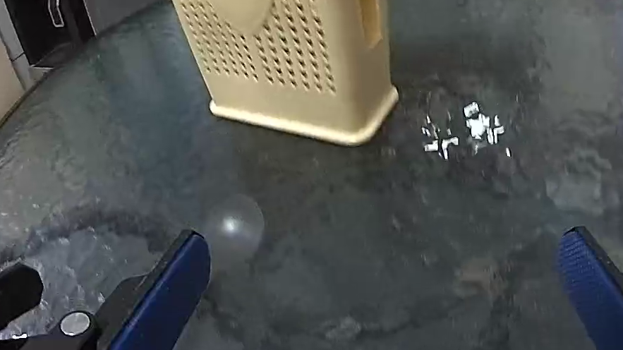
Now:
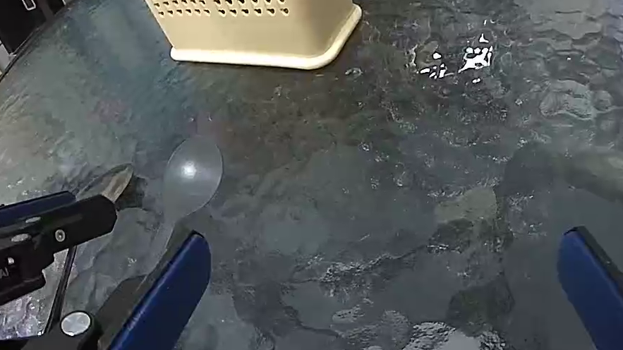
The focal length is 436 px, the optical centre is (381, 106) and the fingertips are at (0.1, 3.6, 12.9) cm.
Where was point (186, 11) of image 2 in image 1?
[234, 72]
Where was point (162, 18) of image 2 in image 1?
[208, 73]
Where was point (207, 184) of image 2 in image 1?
[247, 243]
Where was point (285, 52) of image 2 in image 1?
[326, 126]
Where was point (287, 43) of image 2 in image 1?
[329, 118]
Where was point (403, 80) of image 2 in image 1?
[434, 164]
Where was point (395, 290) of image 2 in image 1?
out of view
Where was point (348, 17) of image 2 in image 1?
[387, 99]
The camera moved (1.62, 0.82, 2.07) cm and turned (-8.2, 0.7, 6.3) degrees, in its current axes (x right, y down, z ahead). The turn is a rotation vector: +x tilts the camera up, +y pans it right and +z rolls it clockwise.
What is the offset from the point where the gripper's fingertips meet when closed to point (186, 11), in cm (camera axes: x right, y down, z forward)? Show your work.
Same point in image 1: (234, 72)
Lens distortion: too large to triangulate
Depth: about 24.9 cm
Right of the camera: about -12.2 cm
Down from the camera: about -5.9 cm
From the fingertips = (right, down, depth) - fingertips = (-12.2, -5.9, 24.9) - (0.1, 3.6, 12.9) = (-12.3, -9.5, 12.0) cm
Between the fingers? no
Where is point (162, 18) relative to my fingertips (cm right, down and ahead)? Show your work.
Same point in image 1: (208, 73)
Lens distortion: too large to triangulate
Depth: about 26.1 cm
Right of the camera: about -14.7 cm
Down from the camera: about -5.9 cm
From the fingertips = (right, down, depth) - fingertips = (-14.7, -5.9, 26.1) - (0.1, 3.6, 12.9) = (-14.8, -9.5, 13.2) cm
Between the fingers? no
